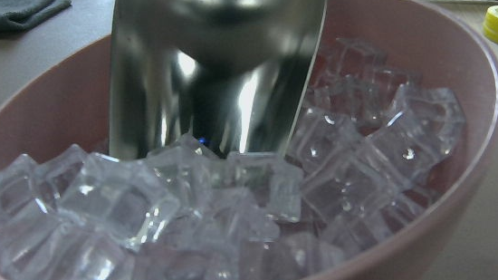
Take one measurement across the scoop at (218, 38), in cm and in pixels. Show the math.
Physical size ≈ 9.3 cm
Edge pixels: (111, 38), (319, 38)
Size in the image = 319 - 111 = 208 px
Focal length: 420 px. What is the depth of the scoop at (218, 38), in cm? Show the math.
Distance from the camera = focal length · physical size / size in the image = 420 · 9.3 / 208 = 18.8 cm
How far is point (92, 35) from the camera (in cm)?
44.8
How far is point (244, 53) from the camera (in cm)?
18.4
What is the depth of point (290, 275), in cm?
12.8
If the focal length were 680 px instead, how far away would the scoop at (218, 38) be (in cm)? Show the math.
Distance from the camera = focal length · physical size / size in the image = 680 · 9.3 / 208 = 30.4 cm
